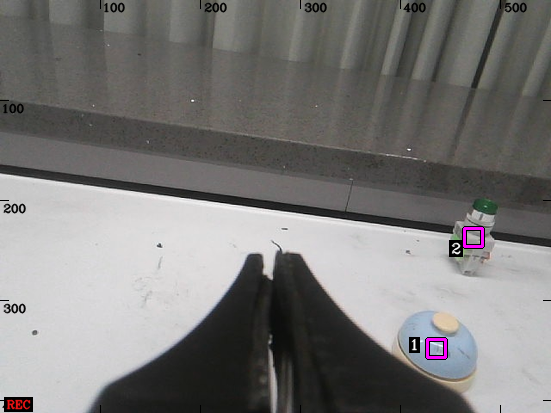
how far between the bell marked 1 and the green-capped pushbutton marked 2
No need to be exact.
roughly 7 in
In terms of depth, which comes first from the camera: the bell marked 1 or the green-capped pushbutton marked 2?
the bell
